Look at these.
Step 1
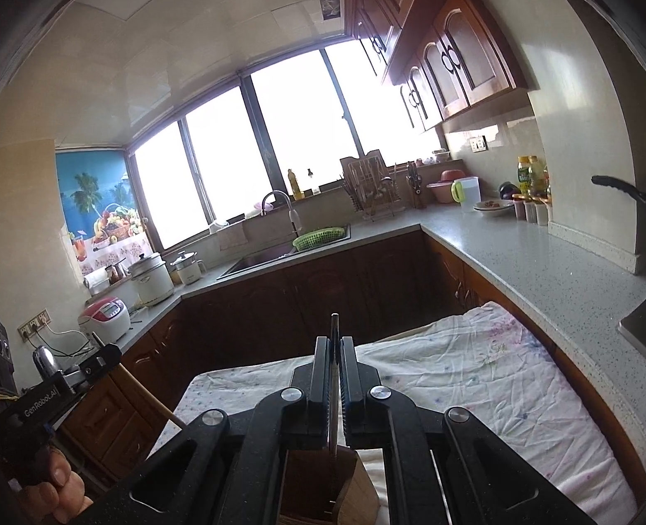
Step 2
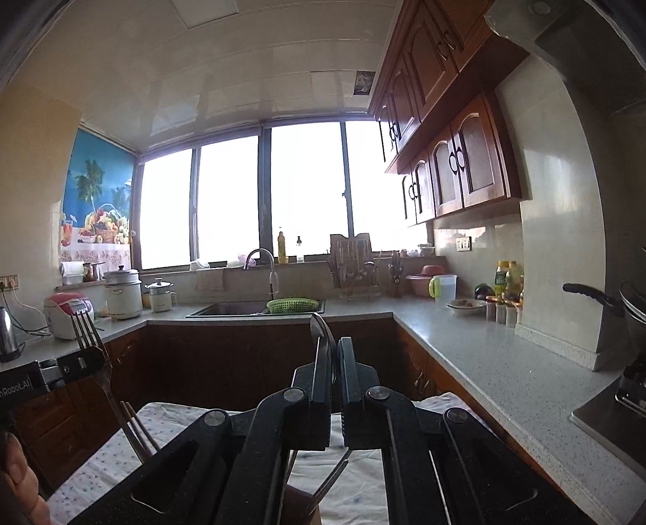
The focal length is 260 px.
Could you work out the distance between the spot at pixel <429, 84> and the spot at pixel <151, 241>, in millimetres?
2254 mm
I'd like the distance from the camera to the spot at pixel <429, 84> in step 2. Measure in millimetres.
866 mm
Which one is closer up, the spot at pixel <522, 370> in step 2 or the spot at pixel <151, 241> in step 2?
the spot at pixel <522, 370> in step 2
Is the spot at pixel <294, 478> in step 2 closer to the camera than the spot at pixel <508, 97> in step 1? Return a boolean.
true
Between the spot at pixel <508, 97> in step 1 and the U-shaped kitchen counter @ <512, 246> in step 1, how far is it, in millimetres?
561 mm
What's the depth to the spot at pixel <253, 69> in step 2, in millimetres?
1203 mm
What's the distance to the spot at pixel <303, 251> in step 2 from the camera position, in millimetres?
1820 mm
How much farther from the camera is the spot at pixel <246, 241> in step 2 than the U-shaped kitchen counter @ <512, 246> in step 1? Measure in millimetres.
1290 mm
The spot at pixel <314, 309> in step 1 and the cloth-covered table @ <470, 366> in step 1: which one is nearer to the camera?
the cloth-covered table @ <470, 366> in step 1
